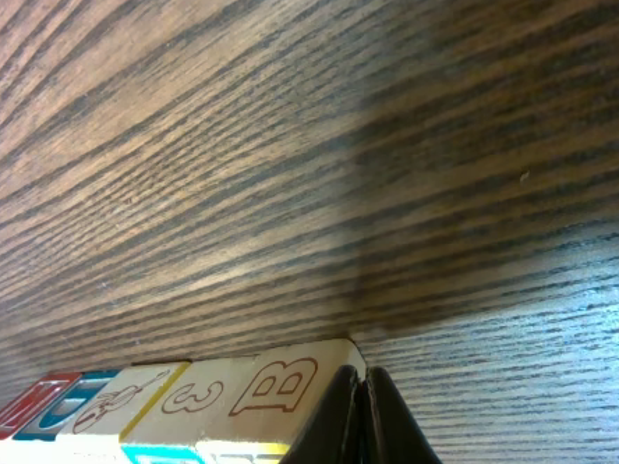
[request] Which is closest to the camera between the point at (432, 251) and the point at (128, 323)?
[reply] point at (432, 251)
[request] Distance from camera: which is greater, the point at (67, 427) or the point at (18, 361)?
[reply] point at (18, 361)
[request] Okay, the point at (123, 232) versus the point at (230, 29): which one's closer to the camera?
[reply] point at (230, 29)
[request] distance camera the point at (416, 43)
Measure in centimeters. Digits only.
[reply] 7.1
